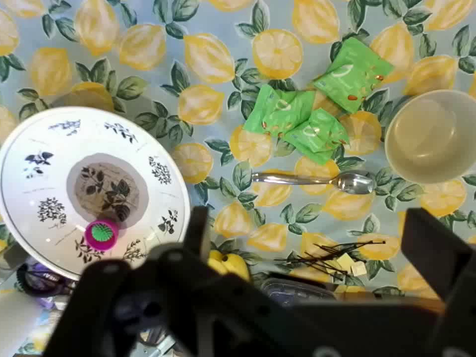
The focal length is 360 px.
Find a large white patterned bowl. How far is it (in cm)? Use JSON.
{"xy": [45, 163], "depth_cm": 63.9}
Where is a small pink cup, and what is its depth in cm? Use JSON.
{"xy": [100, 235], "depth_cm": 66.7}
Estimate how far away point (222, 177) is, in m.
0.65
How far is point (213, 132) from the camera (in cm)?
61.8
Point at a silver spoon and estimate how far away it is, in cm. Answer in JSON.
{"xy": [303, 179], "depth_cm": 63.6}
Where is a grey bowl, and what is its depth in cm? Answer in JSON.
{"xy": [437, 136], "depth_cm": 58.0}
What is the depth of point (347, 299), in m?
0.72
